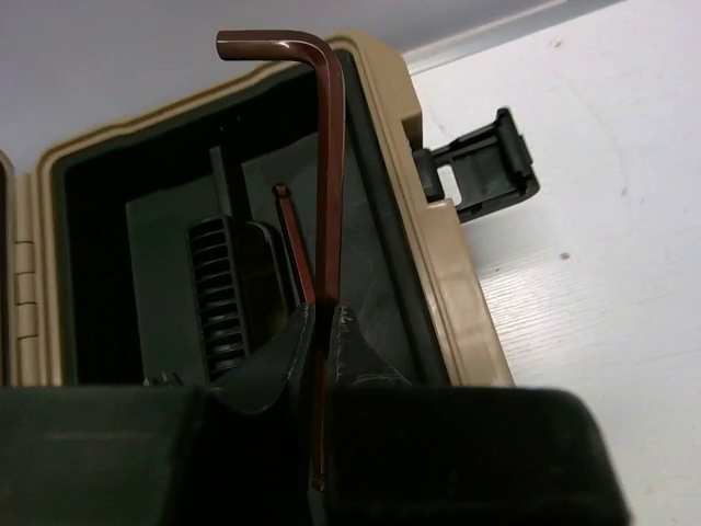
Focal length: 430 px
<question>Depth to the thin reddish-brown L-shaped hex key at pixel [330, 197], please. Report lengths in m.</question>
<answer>0.139</answer>
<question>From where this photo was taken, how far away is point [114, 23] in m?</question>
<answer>0.346</answer>
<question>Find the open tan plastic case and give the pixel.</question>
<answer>[438, 252]</answer>
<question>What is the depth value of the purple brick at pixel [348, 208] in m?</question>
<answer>Not found.</answer>
